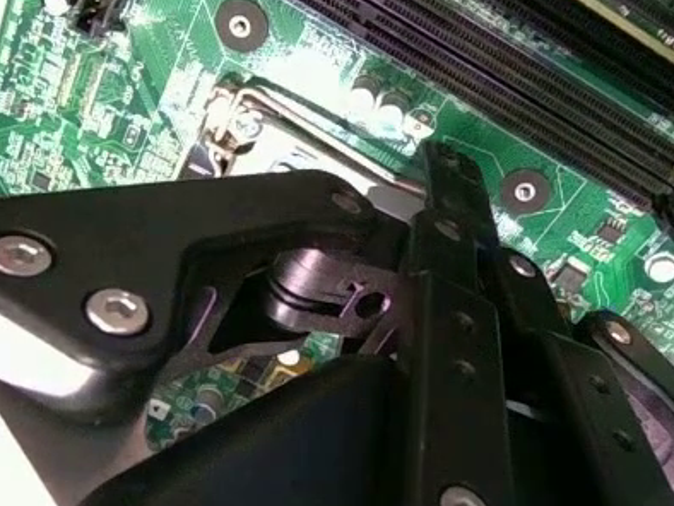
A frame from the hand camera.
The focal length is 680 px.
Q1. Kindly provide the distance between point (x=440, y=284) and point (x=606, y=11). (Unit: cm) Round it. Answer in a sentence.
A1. It comes to 5 cm.

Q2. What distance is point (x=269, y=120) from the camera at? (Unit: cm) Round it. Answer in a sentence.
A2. The depth is 16 cm.

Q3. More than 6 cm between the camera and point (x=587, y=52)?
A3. Yes.

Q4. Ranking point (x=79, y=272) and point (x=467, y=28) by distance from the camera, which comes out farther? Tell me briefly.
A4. point (x=467, y=28)

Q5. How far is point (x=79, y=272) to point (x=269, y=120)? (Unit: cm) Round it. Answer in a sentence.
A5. My estimate is 9 cm.

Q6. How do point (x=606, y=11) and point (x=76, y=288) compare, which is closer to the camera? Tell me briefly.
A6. Point (x=76, y=288), by the look of it.

